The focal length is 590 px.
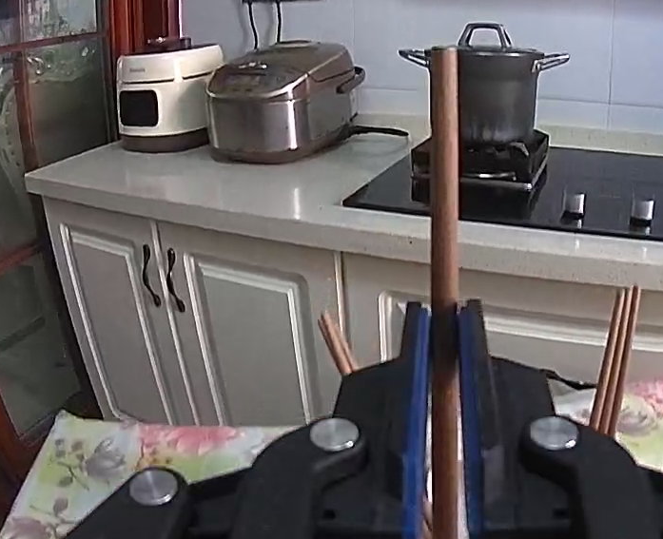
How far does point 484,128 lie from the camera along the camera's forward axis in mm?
926

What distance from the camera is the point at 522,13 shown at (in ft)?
3.712

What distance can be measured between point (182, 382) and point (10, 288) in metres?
0.577

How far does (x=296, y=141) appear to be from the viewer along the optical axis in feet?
3.717

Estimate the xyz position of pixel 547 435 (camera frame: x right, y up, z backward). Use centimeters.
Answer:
(2.9, -2.4, -7.6)

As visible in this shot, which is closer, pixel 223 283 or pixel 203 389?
pixel 223 283

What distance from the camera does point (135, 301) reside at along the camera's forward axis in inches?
46.91

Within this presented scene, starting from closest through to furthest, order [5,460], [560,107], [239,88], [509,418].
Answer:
1. [509,418]
2. [239,88]
3. [560,107]
4. [5,460]

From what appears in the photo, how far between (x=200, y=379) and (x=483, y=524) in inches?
46.70

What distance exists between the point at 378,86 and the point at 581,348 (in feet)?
2.764

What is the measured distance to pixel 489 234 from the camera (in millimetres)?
785

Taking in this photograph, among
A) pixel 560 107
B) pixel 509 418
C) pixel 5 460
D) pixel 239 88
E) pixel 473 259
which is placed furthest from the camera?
pixel 5 460

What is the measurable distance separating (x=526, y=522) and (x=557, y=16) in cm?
126.1

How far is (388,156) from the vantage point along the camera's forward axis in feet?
3.768

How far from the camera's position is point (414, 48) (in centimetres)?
128.0

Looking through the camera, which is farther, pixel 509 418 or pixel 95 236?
pixel 95 236

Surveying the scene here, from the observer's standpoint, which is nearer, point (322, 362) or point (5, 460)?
point (322, 362)

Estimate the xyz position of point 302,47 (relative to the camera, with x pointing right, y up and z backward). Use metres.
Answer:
(-0.072, 0.463, -1.178)

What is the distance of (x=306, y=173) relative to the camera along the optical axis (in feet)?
3.547

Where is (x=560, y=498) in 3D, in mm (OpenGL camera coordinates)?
(29, -32, -70)

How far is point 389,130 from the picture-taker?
1.313 m

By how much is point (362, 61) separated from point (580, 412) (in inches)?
40.91

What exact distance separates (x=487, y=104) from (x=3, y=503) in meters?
1.592
